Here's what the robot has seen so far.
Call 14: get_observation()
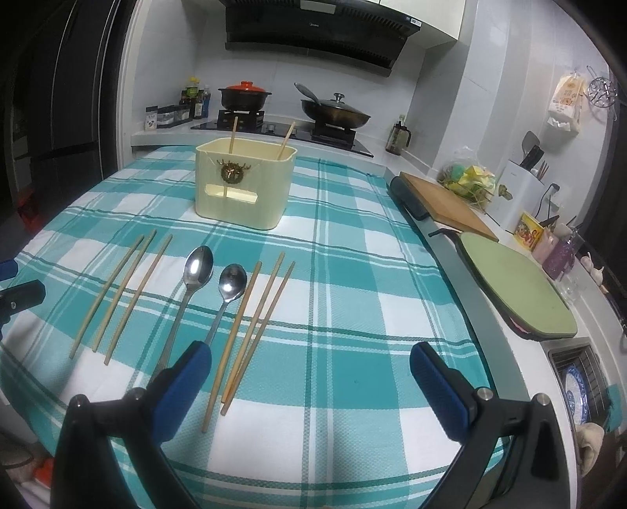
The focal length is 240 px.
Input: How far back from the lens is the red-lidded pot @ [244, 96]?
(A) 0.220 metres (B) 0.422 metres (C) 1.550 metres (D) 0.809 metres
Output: D
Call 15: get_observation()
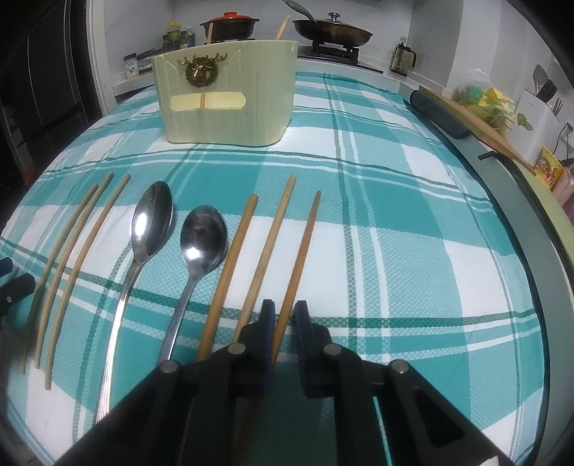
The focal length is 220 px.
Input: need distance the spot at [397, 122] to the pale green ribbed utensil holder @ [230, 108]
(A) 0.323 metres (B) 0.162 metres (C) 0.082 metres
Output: A
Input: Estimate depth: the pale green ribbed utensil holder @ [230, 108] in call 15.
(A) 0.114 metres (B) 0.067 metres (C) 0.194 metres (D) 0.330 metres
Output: C
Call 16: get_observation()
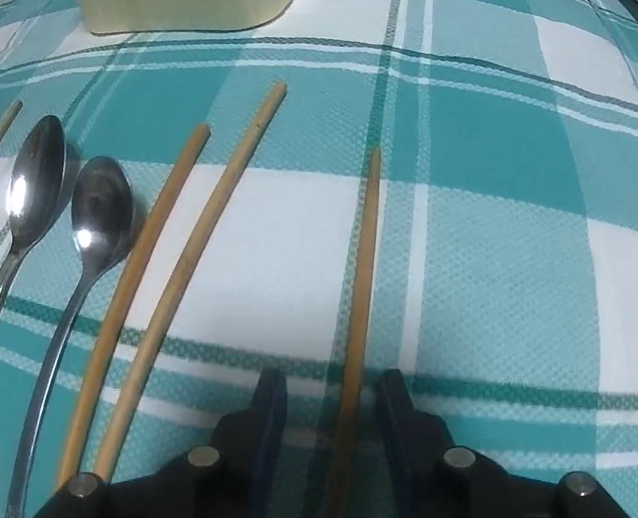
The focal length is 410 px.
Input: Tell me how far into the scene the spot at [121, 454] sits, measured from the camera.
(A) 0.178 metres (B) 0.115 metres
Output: B
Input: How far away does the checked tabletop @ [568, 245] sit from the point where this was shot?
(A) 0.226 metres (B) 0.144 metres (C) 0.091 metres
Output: B
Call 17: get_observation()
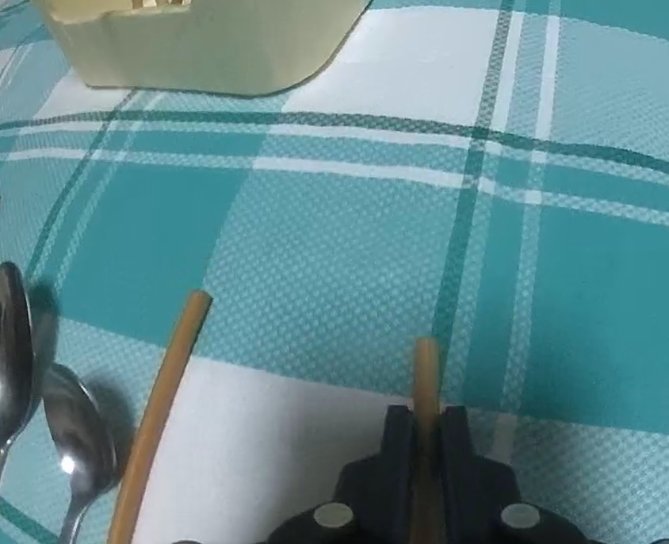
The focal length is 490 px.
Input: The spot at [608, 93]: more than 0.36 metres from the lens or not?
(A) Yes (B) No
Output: B
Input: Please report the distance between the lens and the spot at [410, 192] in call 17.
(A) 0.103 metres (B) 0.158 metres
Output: B
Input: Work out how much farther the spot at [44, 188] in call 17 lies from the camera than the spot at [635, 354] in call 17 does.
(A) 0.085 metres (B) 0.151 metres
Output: A
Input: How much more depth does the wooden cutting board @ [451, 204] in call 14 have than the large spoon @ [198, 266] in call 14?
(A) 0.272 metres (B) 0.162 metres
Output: A
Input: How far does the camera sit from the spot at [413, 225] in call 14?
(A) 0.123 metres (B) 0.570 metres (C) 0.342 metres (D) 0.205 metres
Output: B
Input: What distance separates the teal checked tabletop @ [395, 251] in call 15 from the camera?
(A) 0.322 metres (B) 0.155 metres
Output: B
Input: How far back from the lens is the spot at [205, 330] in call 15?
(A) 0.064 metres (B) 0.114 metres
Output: B
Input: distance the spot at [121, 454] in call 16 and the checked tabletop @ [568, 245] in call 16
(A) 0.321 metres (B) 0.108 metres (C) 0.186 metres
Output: C
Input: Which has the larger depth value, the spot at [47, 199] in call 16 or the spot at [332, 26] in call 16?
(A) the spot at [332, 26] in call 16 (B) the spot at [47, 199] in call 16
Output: A
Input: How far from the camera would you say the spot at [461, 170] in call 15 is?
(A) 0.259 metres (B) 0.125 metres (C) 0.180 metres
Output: A
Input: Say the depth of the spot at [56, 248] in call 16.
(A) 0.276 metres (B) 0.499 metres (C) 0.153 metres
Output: C
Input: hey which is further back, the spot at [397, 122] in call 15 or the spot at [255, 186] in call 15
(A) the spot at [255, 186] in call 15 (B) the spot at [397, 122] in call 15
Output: B
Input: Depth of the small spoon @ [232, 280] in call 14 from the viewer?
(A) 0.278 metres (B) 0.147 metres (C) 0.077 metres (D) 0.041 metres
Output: A
